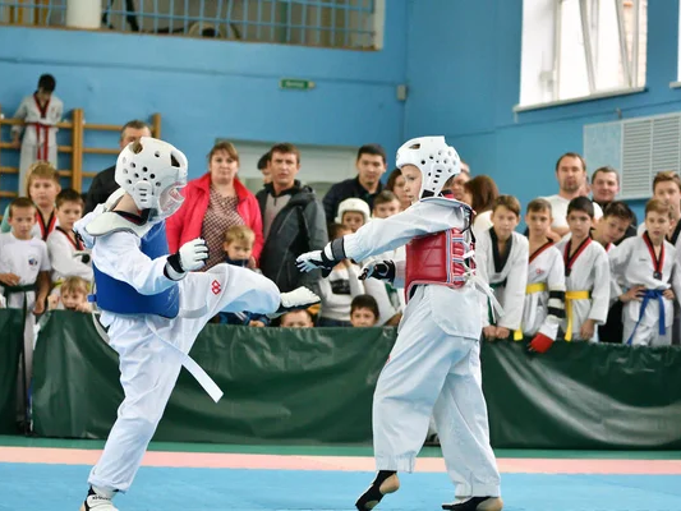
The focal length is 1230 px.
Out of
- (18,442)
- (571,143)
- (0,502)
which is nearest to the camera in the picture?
(0,502)

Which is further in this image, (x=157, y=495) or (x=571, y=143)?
(x=571, y=143)

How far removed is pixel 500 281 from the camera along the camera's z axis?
863 cm

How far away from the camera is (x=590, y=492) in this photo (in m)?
6.74

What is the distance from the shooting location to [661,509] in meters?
6.14

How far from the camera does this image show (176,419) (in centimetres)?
863

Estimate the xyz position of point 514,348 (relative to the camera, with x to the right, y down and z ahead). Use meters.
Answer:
(1.28, 0.68, 9.01)

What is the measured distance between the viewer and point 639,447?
369 inches

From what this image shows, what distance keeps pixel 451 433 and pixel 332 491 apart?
0.93 meters

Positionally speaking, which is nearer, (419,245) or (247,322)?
(419,245)

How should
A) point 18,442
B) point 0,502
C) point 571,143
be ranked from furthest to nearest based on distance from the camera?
point 571,143 > point 18,442 > point 0,502

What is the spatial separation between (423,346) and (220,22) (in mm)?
11888

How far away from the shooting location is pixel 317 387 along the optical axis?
8735mm

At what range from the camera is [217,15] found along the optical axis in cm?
1701

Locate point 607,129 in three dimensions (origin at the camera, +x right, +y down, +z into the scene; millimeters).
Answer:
(3073, -1449, 14108)

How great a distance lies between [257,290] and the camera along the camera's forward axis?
18.3 ft

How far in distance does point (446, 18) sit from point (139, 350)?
12.1 metres

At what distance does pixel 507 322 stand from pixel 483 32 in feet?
26.6

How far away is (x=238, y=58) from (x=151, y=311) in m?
11.7

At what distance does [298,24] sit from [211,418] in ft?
32.3

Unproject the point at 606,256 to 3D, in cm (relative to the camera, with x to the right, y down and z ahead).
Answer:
(199, 0, 917)

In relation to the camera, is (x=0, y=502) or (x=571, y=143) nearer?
(x=0, y=502)

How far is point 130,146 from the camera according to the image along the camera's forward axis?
17.6ft
